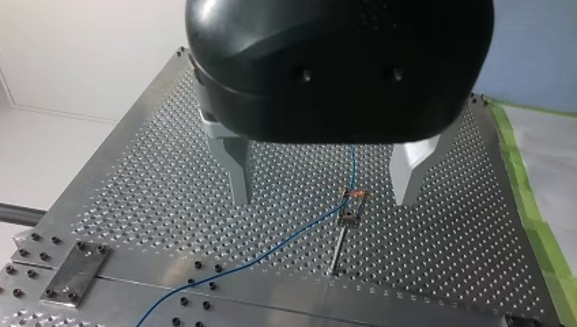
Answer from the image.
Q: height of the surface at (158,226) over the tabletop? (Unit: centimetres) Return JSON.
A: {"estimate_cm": 0.0}
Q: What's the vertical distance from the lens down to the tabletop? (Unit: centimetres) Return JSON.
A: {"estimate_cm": 50.9}
